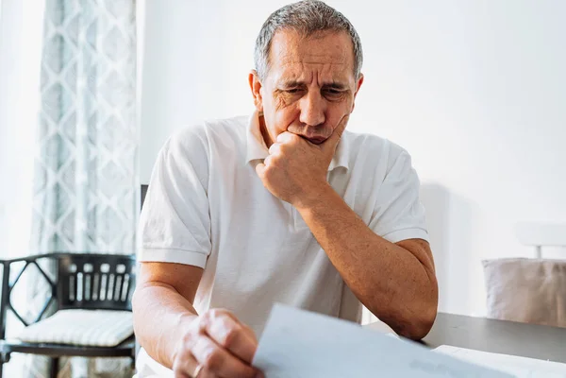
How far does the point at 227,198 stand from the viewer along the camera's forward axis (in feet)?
3.68

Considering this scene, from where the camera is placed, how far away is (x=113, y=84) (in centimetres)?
277

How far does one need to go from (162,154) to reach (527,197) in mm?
1405

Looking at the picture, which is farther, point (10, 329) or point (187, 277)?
point (10, 329)

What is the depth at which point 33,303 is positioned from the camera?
2514 mm

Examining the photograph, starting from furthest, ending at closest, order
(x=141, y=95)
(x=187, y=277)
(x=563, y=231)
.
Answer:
1. (x=141, y=95)
2. (x=563, y=231)
3. (x=187, y=277)

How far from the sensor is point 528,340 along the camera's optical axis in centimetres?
98

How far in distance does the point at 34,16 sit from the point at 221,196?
1.96 metres

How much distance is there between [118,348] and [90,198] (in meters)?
0.92

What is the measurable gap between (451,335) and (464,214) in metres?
1.18

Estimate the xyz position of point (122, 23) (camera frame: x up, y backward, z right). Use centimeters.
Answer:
(82, -279, -80)

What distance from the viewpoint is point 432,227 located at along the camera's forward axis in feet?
7.18

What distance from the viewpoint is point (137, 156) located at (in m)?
2.86

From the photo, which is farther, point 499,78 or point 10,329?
point 10,329

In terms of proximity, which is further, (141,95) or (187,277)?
(141,95)

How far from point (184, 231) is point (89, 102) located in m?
1.90

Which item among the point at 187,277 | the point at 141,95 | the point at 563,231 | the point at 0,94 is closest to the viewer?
the point at 187,277

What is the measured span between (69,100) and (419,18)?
1.62 meters

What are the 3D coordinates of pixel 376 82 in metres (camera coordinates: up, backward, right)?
(0.44, -2.32, 0.39)

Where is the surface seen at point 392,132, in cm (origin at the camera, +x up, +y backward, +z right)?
(23, -227, 44)

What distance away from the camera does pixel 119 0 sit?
2.79 m

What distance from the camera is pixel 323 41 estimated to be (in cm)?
103

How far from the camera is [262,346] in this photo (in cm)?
46
